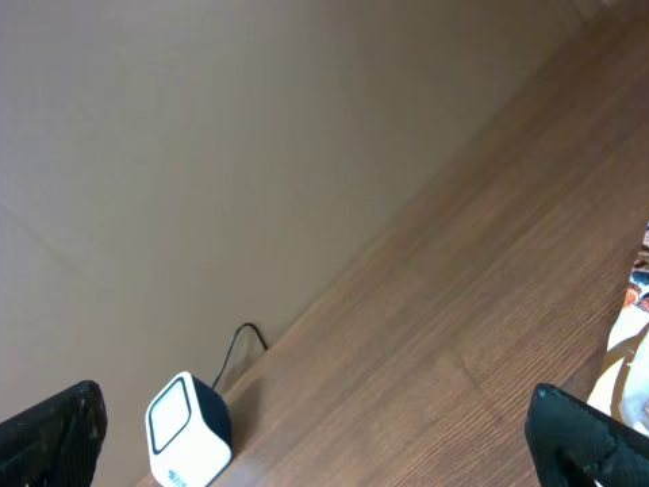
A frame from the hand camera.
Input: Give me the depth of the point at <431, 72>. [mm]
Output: Estimated at 599 mm.
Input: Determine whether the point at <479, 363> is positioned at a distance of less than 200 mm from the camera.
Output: no
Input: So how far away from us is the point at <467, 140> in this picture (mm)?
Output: The point at <467, 140> sits about 633 mm away.
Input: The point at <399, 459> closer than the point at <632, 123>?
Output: yes
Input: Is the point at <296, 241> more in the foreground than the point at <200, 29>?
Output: no
